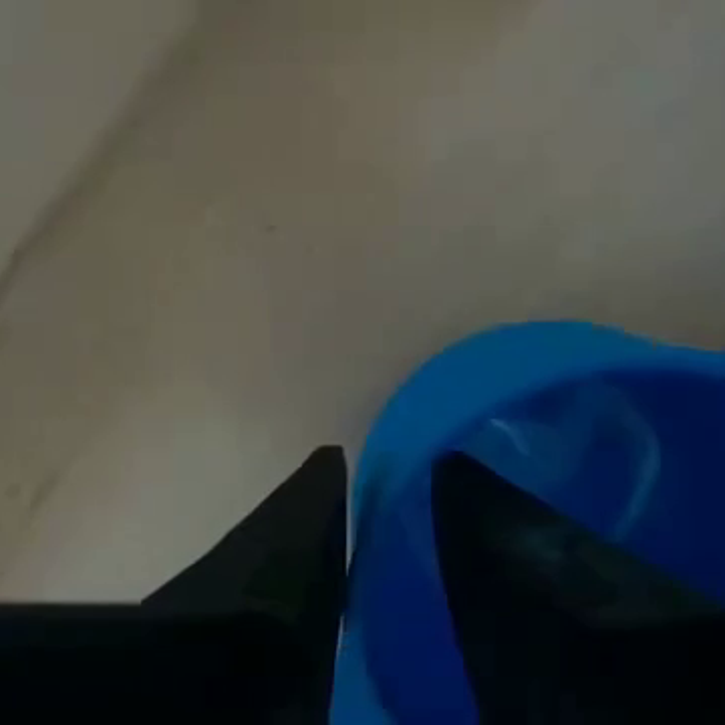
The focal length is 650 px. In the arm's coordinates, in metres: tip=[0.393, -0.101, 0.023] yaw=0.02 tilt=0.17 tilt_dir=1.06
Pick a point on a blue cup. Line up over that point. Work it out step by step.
Blue cup: at (637, 484)
Spot straight below the gripper: (379, 441)
Error right in the picture ≈ 0.055 m
Error up in the picture ≈ -0.010 m
Picture right, in the arm's axes = (cos(yaw), sin(yaw)) = (cos(0.02), sin(0.02)) = (1.000, 0.020)
Picture up, in the arm's axes = (-sin(yaw), cos(yaw)) = (-0.020, 1.000)
Move = error right × picture right + error up × picture up = 0.055 × (1.000, 0.020) + (-0.010) × (-0.020, 1.000) = (0.055, -0.009) m
Goal = tip + move = (0.393, -0.101) + (0.055, -0.009) = (0.448, -0.110) m
Distance to move = √(0.055² + (-0.009)²) = 0.056 m
Already lined up (within 0.02 m)? 0.056 ≥ 0.02, so no
